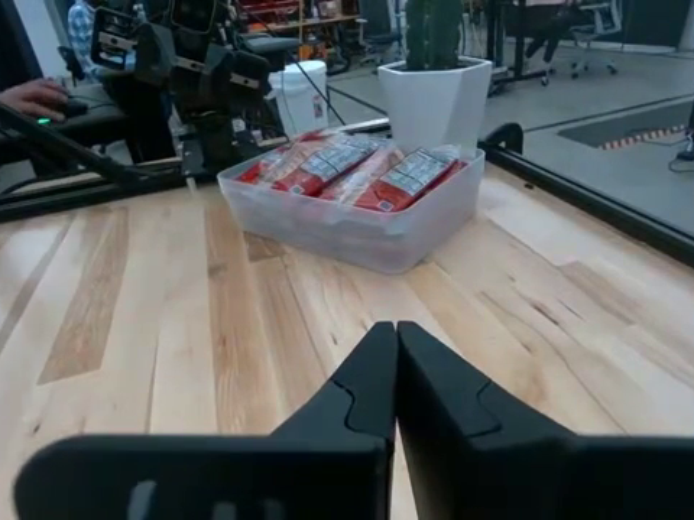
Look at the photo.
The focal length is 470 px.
[request] How far would I have to move to get from the surface at <323, 233> to the surface at <603, 101> in a straight line? [millimetres] Reply in plain English.
[reply] Roughly 3145 mm.
[request] Depth to the surface at <42, 208>, please. [millimetres] Reply in plain English.
[reply] I'd estimate 654 mm.
[request] quick q: the surface at <602, 327> farther from cam than the surface at <323, 233>?
[reply] No.
[request] I need to know: is the surface at <576, 272> nearer the camera than the surface at <603, 101> is?
[reply] Yes.
[request] I'd like the distance from the camera to the surface at <171, 289>. [millimetres] Reply in plain English.
[reply] Somewhere near 438 mm.
